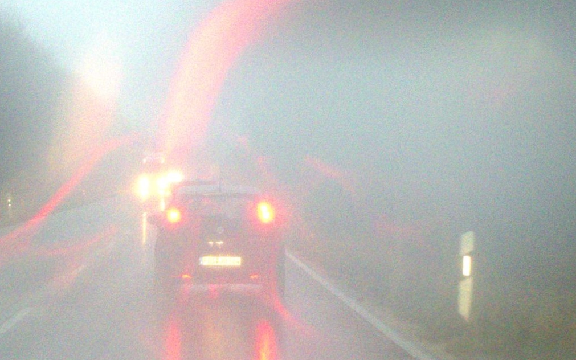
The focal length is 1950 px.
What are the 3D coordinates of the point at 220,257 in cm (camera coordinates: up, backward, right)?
(-94, -2377, -83)

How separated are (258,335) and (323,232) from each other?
1476mm

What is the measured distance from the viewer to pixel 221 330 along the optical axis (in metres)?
23.8

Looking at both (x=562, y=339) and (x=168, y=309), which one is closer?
(x=562, y=339)

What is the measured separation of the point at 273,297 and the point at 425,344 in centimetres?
522

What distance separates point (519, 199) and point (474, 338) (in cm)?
140

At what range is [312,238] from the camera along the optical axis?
23895 millimetres

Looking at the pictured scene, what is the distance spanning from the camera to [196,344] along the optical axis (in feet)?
77.8

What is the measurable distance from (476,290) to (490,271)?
23cm

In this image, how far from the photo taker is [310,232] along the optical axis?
78.5 ft

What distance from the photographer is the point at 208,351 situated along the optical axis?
23.7 meters

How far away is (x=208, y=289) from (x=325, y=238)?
1.56 metres

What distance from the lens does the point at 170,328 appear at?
23.8 metres

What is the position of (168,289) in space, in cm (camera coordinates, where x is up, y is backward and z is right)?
(-132, -2369, -144)

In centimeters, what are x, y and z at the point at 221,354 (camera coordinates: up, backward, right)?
(-211, -2370, -80)

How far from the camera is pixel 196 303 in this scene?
936 inches

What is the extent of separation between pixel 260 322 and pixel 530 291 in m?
5.57

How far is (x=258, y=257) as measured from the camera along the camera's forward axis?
23.8 m

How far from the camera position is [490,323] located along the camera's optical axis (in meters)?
19.0

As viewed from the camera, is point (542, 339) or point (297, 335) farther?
point (297, 335)
